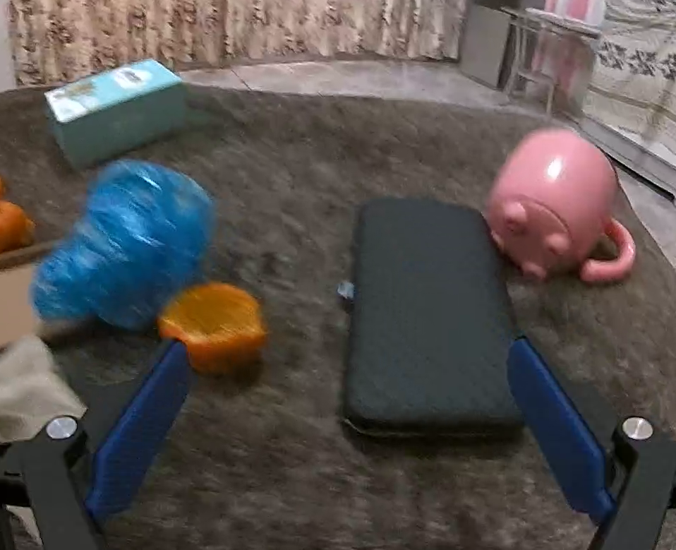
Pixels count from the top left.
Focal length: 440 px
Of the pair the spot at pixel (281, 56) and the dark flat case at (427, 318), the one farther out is the spot at pixel (281, 56).
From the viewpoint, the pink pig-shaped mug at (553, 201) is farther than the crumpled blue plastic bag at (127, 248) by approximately 55 mm.
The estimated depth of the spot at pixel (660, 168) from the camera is 1489 mm.
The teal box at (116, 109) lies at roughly 286 mm from the camera.
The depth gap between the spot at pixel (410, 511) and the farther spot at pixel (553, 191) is 79 mm.
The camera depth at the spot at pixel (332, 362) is 193 mm.
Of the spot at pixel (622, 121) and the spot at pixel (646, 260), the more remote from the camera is the spot at pixel (622, 121).
